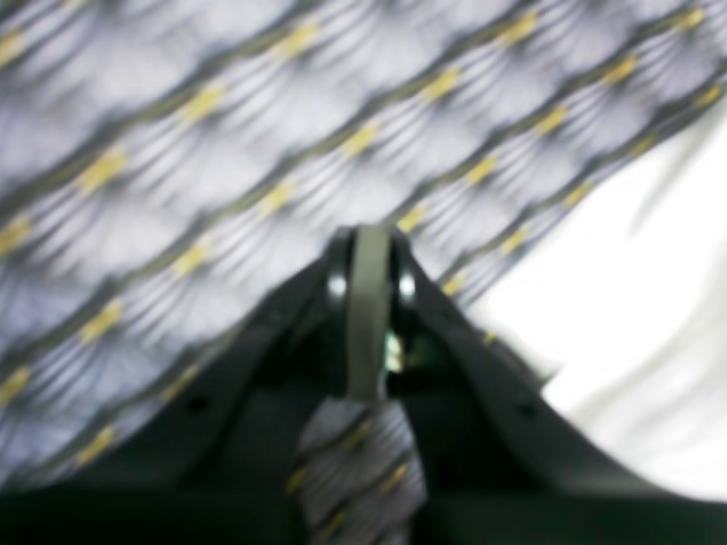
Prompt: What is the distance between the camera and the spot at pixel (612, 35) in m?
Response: 0.12 metres

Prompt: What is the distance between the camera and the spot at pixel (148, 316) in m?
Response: 0.11 metres

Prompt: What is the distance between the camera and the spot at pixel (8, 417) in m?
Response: 0.10 metres

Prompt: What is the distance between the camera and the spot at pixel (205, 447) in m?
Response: 0.05 metres

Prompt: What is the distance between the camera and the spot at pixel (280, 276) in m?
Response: 0.11 metres

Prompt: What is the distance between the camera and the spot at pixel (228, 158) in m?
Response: 0.10 metres

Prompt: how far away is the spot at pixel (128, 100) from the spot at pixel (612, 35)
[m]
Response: 0.13 metres

